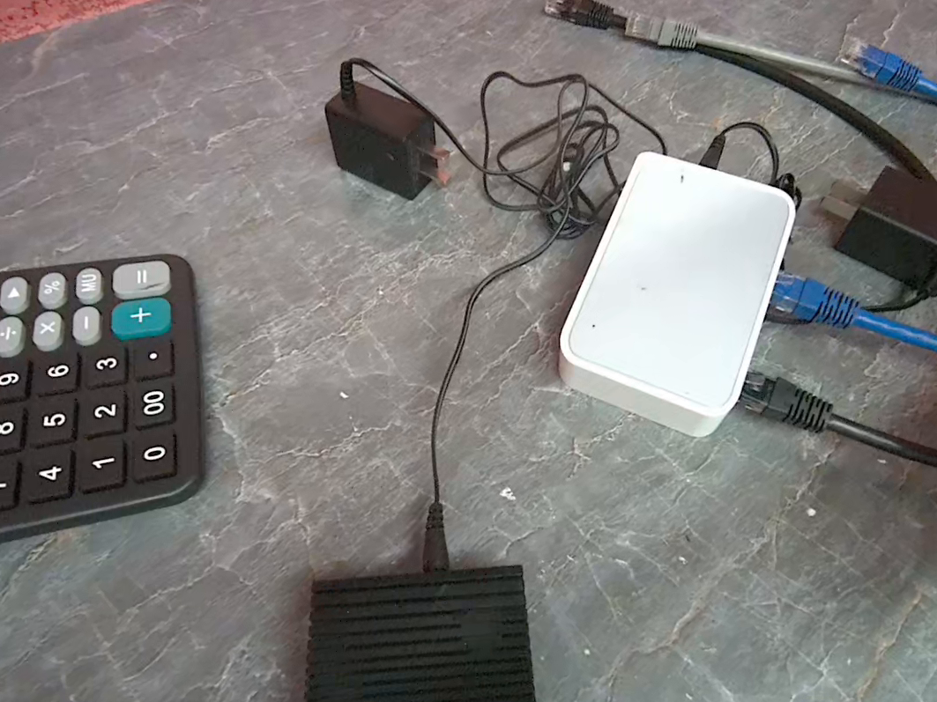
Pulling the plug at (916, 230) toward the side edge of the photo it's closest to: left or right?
right
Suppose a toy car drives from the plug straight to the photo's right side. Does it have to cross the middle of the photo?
no
